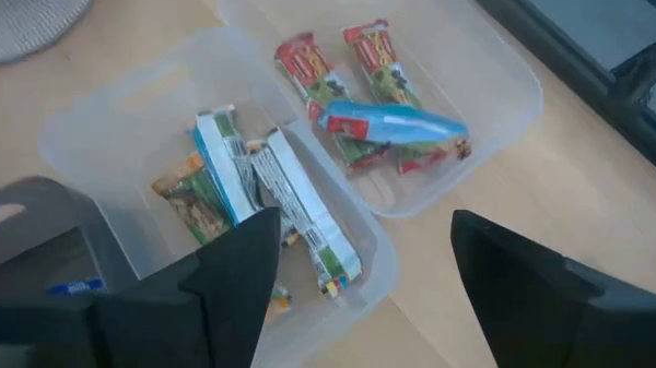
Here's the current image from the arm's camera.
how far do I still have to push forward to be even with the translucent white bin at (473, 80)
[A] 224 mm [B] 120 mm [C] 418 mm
A

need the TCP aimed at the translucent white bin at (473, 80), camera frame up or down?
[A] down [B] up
B

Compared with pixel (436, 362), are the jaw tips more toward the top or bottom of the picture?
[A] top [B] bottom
A

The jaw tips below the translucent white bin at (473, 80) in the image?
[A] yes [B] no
A

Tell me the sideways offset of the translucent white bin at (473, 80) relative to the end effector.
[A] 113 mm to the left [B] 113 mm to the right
B

